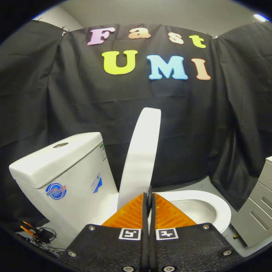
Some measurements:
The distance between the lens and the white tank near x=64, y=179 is 22.5 centimetres.
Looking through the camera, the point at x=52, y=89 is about 88.5 centimetres away.
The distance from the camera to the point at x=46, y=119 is 86.9 centimetres.
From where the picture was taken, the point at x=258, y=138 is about 67.9 centimetres away.
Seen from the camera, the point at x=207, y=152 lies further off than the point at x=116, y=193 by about 60.3 centimetres.
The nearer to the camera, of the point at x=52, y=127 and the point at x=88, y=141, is the point at x=88, y=141.
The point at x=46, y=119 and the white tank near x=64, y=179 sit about 90.9 centimetres from each other.
